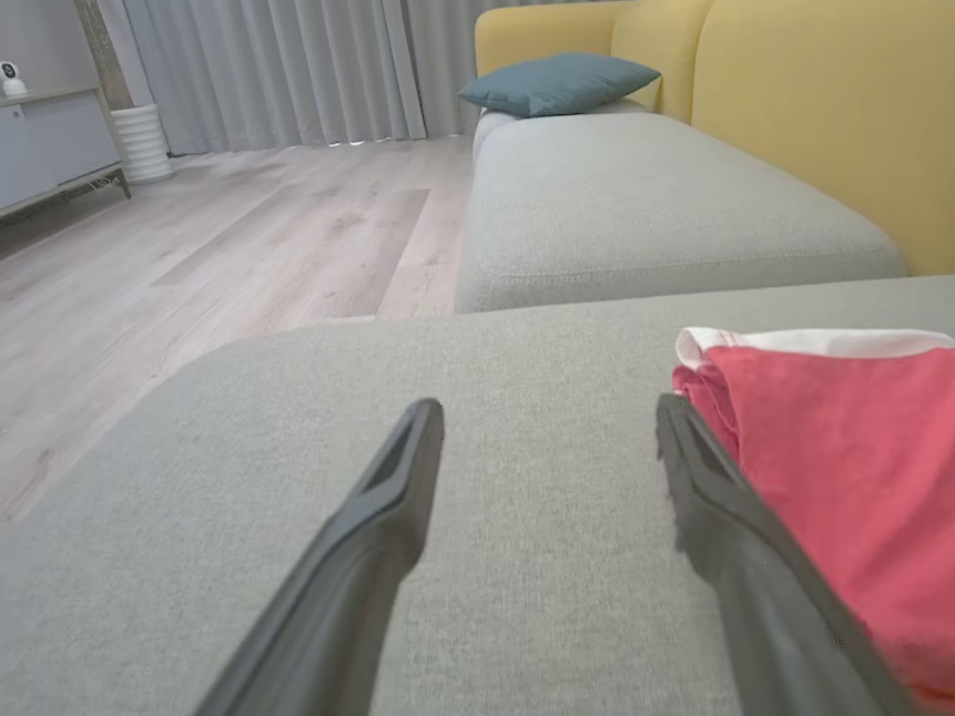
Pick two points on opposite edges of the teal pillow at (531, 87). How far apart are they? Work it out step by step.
Physical size ≈ 64.3 cm
Opposite edges: (460, 97), (658, 72)
Size in pixels = √((658 - 460)² + (97 - 72)²) = 200 px
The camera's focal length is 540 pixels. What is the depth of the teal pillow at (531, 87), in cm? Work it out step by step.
Depth = focal length × physical size / size in pixels = 540 × 64.3 / 200 = 173.6 cm
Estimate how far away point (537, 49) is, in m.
2.552
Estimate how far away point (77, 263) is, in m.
1.774
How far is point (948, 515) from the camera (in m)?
0.189
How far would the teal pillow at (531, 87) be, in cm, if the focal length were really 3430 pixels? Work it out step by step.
Depth = focal length × physical size / size in pixels = 3430 × 64.3 / 200 = 1102.7 cm
